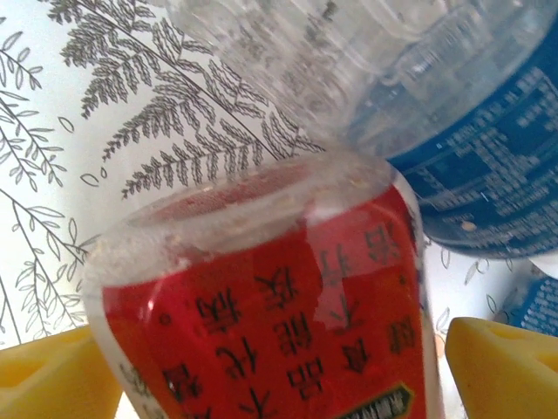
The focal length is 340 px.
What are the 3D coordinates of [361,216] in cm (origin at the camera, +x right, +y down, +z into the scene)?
(1.3, 0.1, 5.4)

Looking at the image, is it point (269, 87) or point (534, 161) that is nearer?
point (534, 161)

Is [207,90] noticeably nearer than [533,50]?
No

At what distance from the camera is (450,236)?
0.290 feet

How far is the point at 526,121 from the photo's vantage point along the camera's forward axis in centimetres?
6.4

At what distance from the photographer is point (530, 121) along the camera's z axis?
64 millimetres

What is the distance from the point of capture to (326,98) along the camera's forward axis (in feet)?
0.38

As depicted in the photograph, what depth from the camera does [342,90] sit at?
11.8 centimetres

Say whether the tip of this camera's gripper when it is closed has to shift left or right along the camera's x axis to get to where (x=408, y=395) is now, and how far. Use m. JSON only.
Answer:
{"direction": "right", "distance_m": 0.022}

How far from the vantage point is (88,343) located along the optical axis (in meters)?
0.08

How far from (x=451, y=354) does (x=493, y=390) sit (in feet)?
0.06

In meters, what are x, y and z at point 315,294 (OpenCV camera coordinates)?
(0.005, 0.013, 0.053)

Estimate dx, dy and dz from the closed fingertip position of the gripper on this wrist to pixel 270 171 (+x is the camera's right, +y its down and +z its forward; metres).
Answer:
(-0.005, -0.047, 0.016)

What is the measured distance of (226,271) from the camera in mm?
50

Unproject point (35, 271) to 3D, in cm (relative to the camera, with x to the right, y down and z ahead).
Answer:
(-7.4, 1.8, 10.1)

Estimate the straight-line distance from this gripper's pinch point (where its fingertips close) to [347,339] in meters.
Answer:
0.04

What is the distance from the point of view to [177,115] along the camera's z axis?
10.5 centimetres

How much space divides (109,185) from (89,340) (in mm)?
46

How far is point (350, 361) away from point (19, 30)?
0.12 metres

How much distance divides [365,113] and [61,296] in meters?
0.12

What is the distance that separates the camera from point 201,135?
10.8cm

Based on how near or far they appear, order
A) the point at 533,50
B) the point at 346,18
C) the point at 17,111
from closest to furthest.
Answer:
the point at 533,50 → the point at 17,111 → the point at 346,18

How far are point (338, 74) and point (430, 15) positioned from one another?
0.138ft

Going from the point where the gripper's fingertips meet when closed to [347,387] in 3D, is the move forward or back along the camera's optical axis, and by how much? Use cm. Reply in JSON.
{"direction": "back", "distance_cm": 3.5}

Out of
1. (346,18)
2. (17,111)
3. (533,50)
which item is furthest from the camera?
(346,18)

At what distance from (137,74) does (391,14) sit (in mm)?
88
